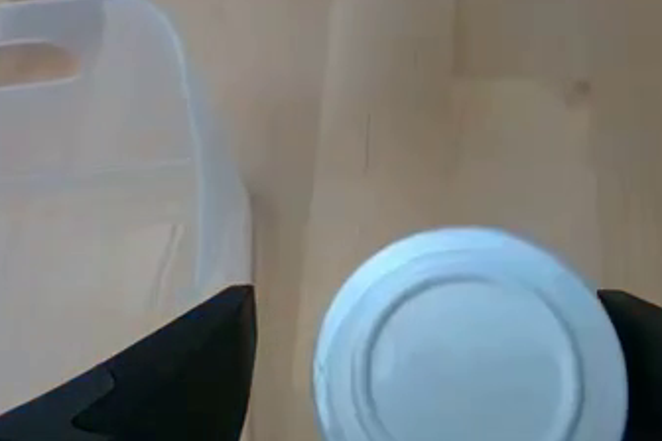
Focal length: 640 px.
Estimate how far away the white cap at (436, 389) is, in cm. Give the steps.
Actual span ≈ 4.4 cm
Edge pixels: (314, 389), (627, 389)
Apparent span = 627 - 314 = 313 px
Distance = focal length × actual span / apparent span = 640 × 4.4 / 313 = 9.0 cm
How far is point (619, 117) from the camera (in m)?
0.209
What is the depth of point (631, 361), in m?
0.091
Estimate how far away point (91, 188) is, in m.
0.230
